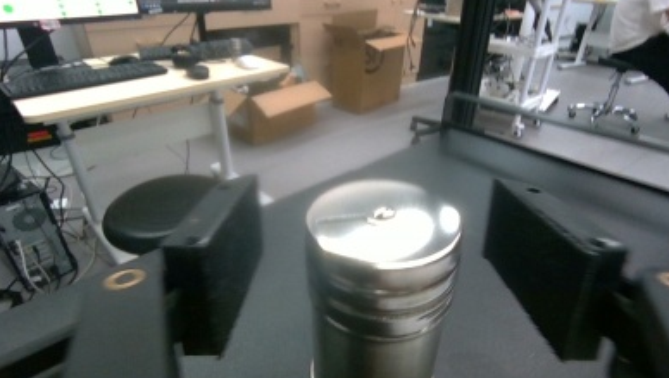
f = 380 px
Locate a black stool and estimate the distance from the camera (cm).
(156, 209), 90.6 centimetres

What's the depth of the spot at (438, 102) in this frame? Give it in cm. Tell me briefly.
Around 297.5 centimetres.

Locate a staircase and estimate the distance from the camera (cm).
I can't tell, because I don't see any staircase.

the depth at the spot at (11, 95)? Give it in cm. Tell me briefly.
About 98.4 centimetres from the camera.

